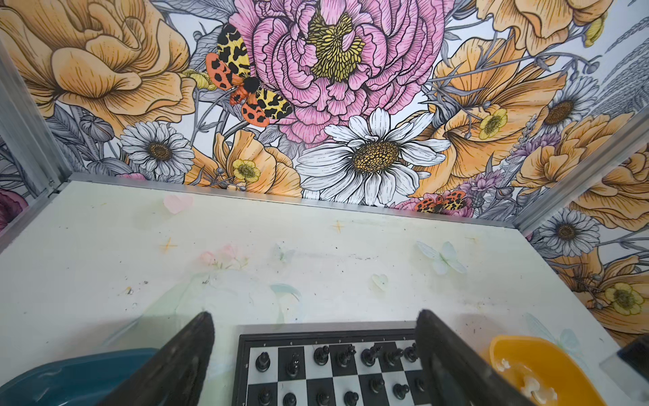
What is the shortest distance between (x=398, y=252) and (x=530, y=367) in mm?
263

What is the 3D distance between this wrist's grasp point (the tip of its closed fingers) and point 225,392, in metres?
0.275

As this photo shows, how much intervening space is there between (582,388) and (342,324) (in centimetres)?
35.1

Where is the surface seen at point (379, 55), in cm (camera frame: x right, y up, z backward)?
(10.7, 22.0, -38.4)

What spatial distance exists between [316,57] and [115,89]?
34.1 cm

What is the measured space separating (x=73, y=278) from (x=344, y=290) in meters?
0.410

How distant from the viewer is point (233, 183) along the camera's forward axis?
530 mm

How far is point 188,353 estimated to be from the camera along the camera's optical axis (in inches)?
3.05

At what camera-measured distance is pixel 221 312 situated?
1.111ft

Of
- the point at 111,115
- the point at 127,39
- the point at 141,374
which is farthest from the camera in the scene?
the point at 111,115

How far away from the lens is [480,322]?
0.433m

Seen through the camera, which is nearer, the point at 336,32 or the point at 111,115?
the point at 336,32

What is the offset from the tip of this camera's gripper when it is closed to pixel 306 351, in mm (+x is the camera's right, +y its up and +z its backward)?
(-13, -148, -217)

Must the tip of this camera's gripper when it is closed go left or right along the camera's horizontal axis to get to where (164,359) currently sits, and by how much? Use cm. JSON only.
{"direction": "left", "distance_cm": 4.6}

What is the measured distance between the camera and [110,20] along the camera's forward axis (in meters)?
0.322

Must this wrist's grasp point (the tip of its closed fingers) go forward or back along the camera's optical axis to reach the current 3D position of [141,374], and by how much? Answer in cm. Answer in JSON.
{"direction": "back", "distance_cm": 2.9}

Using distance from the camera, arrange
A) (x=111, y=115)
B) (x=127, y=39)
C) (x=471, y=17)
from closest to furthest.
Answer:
(x=127, y=39) → (x=471, y=17) → (x=111, y=115)

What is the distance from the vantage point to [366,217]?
1.840 ft

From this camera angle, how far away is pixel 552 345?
1.165ft

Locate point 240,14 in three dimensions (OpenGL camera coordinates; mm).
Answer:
(-110, 246, -331)

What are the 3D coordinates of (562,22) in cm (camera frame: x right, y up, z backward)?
(41.1, 26.8, -37.9)

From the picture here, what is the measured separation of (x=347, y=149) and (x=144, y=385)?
1.543ft

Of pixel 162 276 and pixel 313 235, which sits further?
pixel 313 235

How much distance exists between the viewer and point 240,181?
53.0cm

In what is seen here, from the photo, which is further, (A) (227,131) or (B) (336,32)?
(A) (227,131)

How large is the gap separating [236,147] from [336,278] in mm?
313

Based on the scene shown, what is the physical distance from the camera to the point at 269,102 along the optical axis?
416 mm
